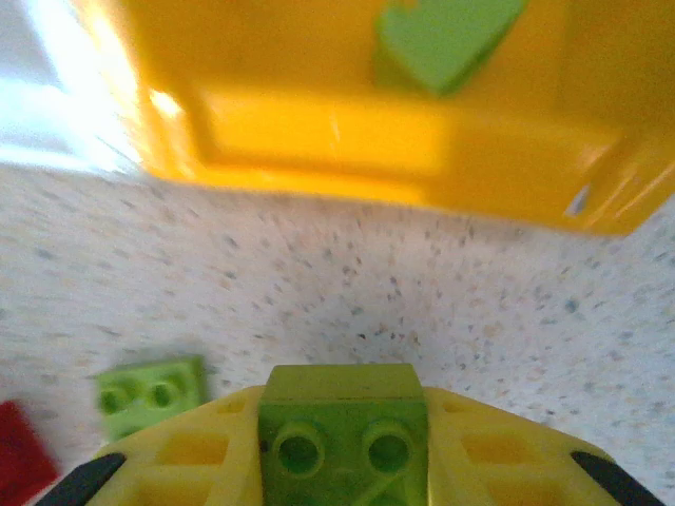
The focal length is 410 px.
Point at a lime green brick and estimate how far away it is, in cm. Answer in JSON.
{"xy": [343, 429], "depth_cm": 7.6}
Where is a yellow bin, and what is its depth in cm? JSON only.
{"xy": [243, 94], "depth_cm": 8.5}
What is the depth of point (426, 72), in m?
0.10
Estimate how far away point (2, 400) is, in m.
0.14
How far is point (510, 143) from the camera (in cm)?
8.7
